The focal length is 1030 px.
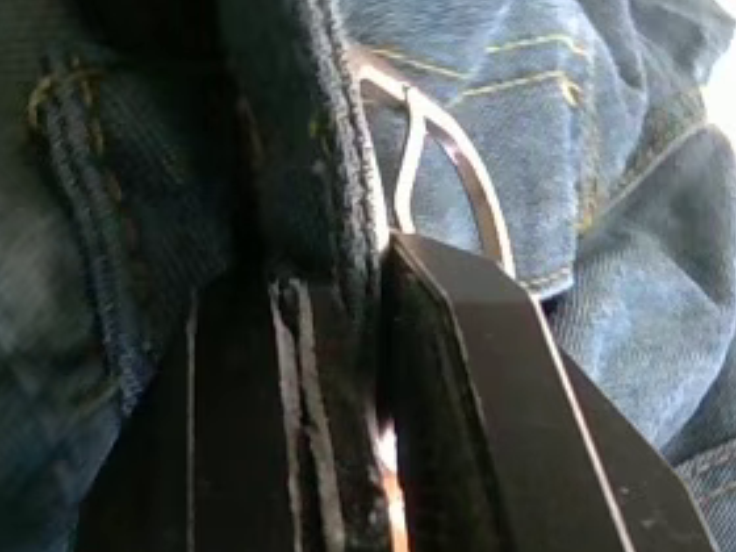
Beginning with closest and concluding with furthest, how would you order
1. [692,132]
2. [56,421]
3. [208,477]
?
[208,477]
[56,421]
[692,132]

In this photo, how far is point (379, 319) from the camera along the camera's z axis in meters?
0.09

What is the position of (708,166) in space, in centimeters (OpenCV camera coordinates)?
(8.3, -2.7, 26.6)

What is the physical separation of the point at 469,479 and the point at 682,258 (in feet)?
0.59

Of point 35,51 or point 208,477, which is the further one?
point 35,51

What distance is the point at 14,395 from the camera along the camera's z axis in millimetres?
87

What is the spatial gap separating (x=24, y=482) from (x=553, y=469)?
1.79 inches

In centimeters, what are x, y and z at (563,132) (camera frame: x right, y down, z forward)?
(3.3, -2.4, 18.3)

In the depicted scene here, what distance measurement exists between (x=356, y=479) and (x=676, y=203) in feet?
0.63

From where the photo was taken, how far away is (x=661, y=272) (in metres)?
0.22

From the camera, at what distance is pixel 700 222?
248 millimetres

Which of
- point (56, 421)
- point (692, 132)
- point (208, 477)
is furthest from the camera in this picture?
point (692, 132)

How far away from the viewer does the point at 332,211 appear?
0.09m

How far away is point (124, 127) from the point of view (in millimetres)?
97

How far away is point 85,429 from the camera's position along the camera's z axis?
0.297ft

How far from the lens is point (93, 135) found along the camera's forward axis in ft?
0.31

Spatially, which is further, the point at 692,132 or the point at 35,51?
the point at 692,132

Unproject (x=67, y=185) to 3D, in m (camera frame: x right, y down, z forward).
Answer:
(-0.028, -0.008, 0.094)

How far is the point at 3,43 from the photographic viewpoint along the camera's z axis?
9.6cm

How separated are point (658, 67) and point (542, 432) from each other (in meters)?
0.23

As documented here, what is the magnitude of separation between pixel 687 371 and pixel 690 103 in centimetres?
9.3
